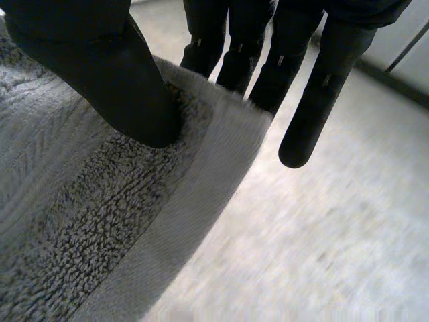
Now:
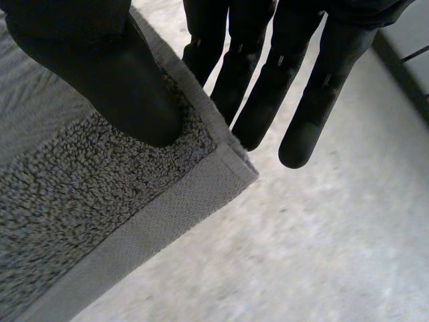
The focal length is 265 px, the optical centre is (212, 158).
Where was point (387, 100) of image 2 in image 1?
out of view
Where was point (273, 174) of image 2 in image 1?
[392, 308]
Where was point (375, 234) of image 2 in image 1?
out of view
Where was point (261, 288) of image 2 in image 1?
out of view
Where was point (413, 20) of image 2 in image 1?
out of view
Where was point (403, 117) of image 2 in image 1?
out of view
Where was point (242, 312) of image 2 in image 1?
out of view
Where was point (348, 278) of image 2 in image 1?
out of view
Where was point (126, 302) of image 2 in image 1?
out of view
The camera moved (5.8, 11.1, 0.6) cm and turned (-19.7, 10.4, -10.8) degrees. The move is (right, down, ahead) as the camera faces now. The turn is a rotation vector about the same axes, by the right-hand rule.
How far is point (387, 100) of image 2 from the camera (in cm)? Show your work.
Same point in image 1: out of view, so can't triangulate
Depth ≈ 100.1 cm
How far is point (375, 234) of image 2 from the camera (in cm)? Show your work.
Same point in image 1: out of view, so can't triangulate
Depth ≈ 75.5 cm
